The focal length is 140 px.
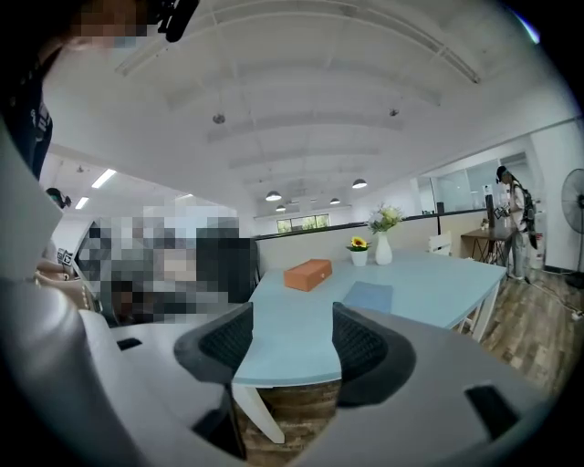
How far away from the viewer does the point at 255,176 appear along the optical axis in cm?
445.2

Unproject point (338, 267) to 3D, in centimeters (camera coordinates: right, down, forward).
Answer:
(29.2, 19.4, 82.4)

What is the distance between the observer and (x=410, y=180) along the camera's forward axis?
10.421ft

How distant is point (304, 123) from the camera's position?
9.057 feet

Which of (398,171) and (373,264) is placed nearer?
(373,264)

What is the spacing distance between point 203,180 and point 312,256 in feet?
11.875

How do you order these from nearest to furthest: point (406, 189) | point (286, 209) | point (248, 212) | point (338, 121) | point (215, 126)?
point (215, 126) → point (338, 121) → point (406, 189) → point (248, 212) → point (286, 209)

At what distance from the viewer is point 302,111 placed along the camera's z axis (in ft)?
7.834

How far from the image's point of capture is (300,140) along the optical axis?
11.032ft

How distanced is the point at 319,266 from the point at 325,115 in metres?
3.549

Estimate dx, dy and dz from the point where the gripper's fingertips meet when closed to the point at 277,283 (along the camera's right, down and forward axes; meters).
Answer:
(-0.065, 0.195, 0.604)

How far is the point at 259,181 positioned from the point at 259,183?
0.068m

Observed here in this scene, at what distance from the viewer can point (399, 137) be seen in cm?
296.4

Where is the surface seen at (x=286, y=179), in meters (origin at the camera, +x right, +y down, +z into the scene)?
(-0.196, -2.136, 4.885)

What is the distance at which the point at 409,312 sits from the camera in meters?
0.296

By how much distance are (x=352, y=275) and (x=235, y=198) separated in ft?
15.967

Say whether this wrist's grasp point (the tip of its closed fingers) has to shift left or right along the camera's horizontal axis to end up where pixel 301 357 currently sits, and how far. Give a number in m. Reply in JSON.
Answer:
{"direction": "right", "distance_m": 0.030}

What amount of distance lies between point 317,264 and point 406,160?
467.9 cm

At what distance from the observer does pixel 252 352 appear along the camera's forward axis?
268mm

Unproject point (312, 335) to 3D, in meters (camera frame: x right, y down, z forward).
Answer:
(0.055, 0.257, 0.312)

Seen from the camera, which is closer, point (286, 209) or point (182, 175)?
point (182, 175)

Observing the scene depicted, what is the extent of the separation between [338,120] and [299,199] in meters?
3.662

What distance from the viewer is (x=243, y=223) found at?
17.100 ft

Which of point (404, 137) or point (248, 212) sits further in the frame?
point (248, 212)

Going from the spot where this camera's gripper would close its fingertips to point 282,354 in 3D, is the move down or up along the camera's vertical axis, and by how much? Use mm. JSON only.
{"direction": "down", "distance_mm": 217}

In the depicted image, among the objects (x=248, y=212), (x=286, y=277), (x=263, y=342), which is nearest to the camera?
(x=263, y=342)

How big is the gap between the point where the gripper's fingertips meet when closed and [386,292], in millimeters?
495
